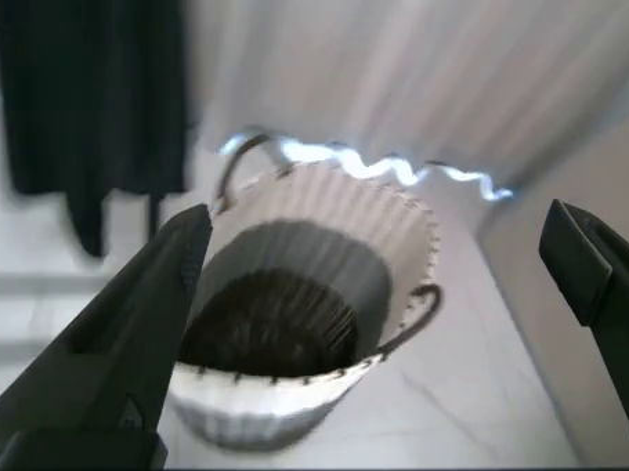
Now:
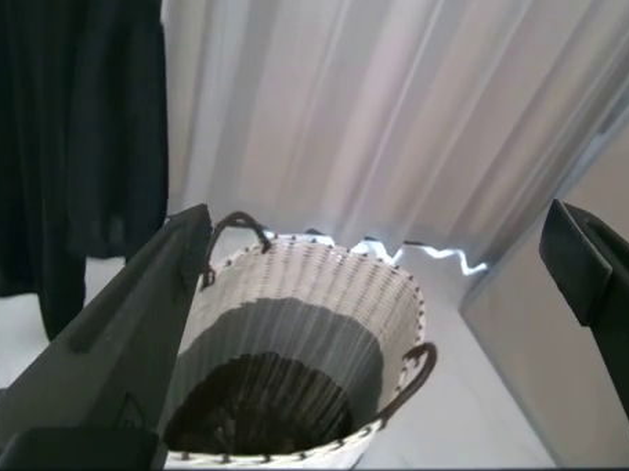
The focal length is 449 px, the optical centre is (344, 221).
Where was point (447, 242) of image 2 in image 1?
[472, 164]
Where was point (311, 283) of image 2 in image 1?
[328, 209]
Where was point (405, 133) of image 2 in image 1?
[442, 48]
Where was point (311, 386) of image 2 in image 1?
[322, 301]
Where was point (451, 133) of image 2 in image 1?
[491, 51]
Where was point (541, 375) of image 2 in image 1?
[545, 306]
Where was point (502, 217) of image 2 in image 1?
[533, 145]
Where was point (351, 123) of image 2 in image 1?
[385, 34]
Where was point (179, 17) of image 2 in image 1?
out of view
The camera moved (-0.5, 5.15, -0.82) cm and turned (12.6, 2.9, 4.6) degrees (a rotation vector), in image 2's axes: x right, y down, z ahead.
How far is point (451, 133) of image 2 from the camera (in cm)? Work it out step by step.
Match in image 1: (491, 51)
Lens distortion: small
Corrected for the turn = (491, 51) rotated by (-12.6, -2.9, -4.6) degrees = (449, 149)
Parallax in y = 149 - 133 = 16 px
Pixels from centre = 149 - 221 = -72 px
Depth = (focal length * move down - pixels from centre * move ahead) / parallax = (449 * 5.15 - (-72) * (-0.82)) / 16 = (2312.35 - 59.04) / 16 = 2253.31 / 16 = 140.8 cm
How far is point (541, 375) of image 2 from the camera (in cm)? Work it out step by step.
Match in image 1: (545, 306)
Lens distortion: small
Corrected for the turn = (545, 306) rotated by (-12.6, -2.9, -4.6) degrees = (541, 394)
Parallax in y = 394 - 375 = 19 px
Pixels from centre = 394 - 221 = 173 px
Depth = (focal length * move down - pixels from centre * move ahead) / parallax = (449 * 5.15 - 173 * (-0.82)) / 19 = (2312.35 - (-141.86)) / 19 = 2454.21 / 19 = 129.2 cm
